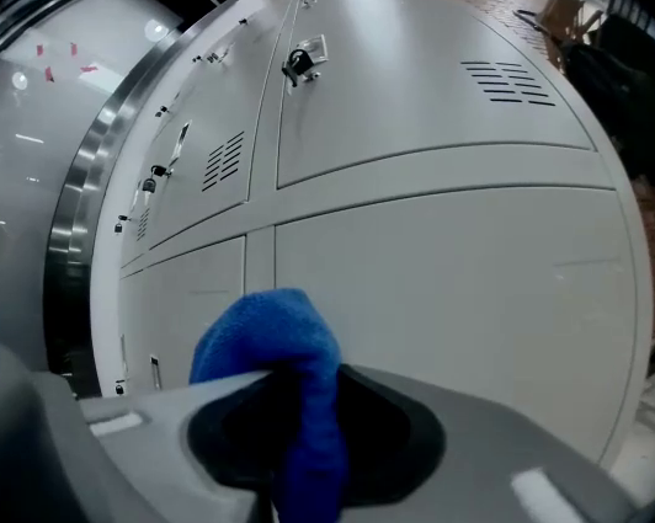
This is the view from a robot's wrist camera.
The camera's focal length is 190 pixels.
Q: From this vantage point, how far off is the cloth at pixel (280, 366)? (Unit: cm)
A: 8.3
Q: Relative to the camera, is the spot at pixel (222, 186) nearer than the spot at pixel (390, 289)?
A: No
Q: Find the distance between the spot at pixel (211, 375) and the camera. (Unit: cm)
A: 7.1
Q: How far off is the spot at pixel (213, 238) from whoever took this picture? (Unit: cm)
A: 16.5
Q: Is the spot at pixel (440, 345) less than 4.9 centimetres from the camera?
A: No
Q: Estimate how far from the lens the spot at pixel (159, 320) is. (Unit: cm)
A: 19.9
